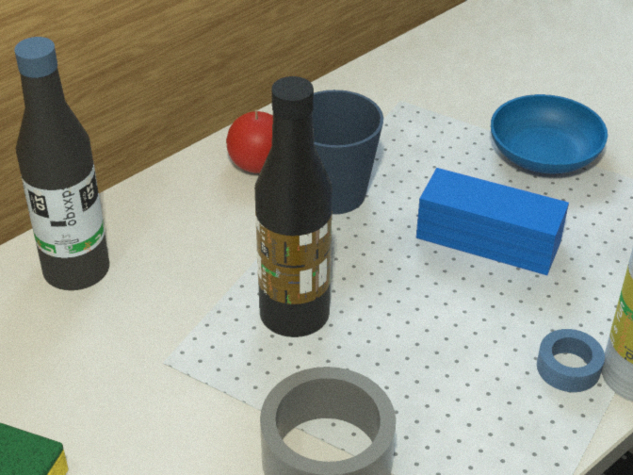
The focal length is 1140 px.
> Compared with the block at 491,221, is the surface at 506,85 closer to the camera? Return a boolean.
false
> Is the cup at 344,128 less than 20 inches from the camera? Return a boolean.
false
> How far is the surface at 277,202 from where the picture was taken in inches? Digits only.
33.7
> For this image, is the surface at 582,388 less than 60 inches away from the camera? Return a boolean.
true
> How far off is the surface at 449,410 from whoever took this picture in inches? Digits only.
35.3
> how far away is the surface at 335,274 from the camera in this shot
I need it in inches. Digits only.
39.6
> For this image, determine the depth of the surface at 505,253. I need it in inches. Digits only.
39.8
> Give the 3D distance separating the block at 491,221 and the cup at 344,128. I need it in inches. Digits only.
6.8
